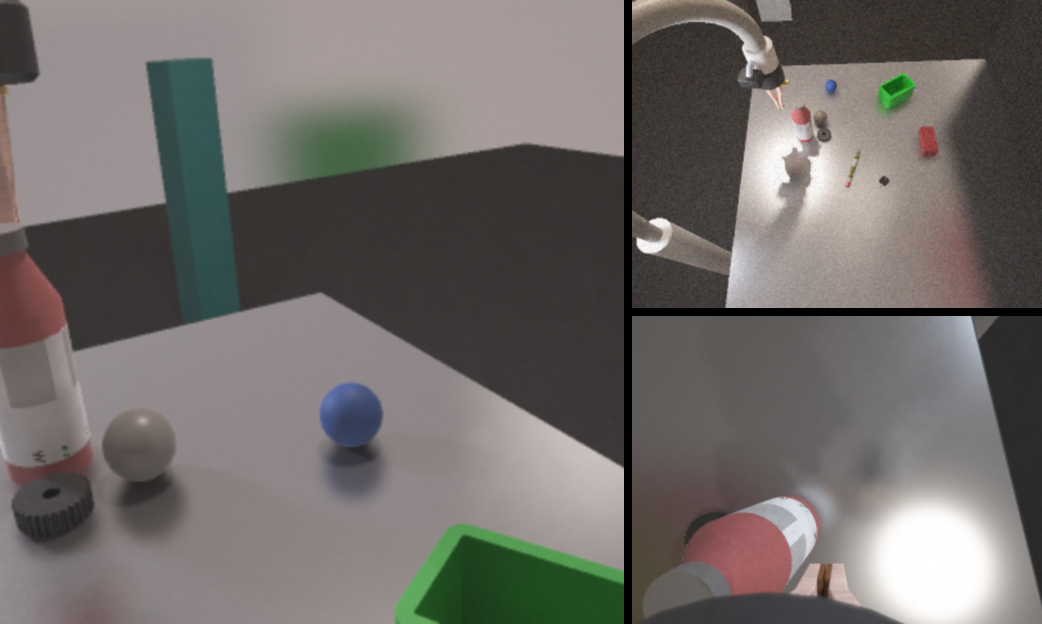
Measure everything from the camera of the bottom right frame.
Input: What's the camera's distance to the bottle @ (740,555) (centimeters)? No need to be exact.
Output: Approximately 16 cm.
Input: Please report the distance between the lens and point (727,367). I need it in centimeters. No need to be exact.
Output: 30 cm from the camera.
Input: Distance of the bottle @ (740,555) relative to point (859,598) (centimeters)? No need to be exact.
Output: My estimate is 16 cm.
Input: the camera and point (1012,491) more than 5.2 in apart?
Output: Yes
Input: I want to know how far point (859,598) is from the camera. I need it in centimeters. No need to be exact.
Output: The camera is 29 cm from point (859,598).
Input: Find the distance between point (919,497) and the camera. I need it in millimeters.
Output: Estimated at 285 mm.
